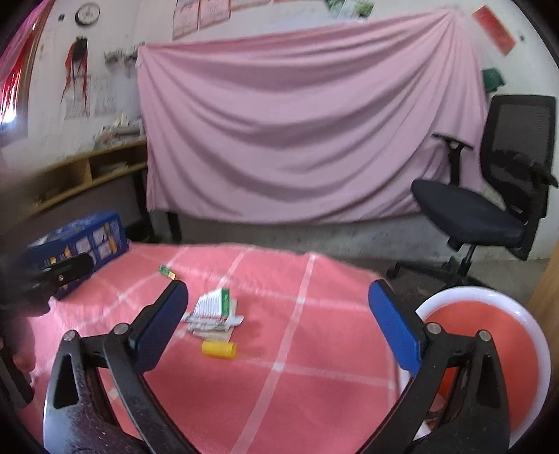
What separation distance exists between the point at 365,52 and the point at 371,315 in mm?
1013

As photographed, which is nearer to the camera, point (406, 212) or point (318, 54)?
point (318, 54)

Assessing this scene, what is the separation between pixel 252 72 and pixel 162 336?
106.1 cm

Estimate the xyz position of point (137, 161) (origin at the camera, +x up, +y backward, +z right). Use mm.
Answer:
(352, -1013, -797)

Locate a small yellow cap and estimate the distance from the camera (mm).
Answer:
(219,349), 159 mm

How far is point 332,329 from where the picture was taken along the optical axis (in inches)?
7.62

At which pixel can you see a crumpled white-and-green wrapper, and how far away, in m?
(215,308), 0.216 m

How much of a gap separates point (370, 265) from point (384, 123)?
2.353 feet

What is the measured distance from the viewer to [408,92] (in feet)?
2.280

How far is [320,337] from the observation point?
0.183m

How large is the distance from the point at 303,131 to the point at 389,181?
0.445 metres

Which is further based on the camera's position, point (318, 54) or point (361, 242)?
point (361, 242)

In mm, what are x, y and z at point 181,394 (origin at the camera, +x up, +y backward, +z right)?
(-135, -117, -75)

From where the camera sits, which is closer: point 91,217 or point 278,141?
point 91,217

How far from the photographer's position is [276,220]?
3.478 ft

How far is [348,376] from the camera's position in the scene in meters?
0.136

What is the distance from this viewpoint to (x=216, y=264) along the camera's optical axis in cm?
30.7

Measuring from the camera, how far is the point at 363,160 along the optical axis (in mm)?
870

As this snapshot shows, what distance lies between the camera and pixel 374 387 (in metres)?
0.122
